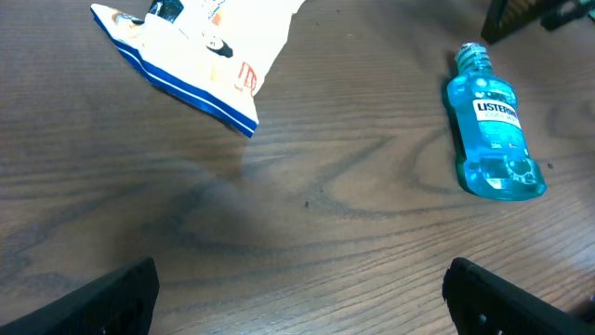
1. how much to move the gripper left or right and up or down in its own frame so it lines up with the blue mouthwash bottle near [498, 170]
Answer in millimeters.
It's 180 mm right and 49 mm down in the gripper's frame.
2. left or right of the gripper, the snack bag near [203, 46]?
Left for the snack bag near [203, 46].
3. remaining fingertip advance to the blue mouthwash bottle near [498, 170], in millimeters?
172 mm.
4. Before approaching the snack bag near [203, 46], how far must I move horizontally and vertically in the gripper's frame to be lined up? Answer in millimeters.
In the gripper's frame, pointing the fingers straight at the snack bag near [203, 46] calls for a shift of 66 mm left and 57 mm up.
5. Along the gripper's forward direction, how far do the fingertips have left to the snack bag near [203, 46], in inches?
Roughly 5.9 in ahead of the tips.
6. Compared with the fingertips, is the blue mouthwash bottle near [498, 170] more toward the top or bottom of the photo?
The blue mouthwash bottle near [498, 170] is closer to the top edge than the fingertips.
